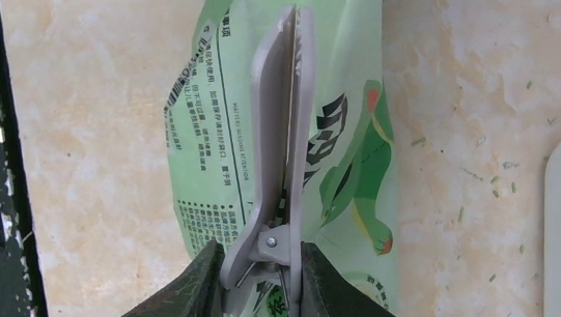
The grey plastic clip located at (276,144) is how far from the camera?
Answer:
Depth: 0.129 meters.
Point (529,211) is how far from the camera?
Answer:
Depth: 0.291 meters.
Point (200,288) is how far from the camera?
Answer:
Depth: 0.099 meters.
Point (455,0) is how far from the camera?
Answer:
Depth: 0.278 meters.
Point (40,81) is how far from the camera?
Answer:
Depth: 0.279 meters.
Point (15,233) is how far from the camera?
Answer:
Depth: 0.286 meters.
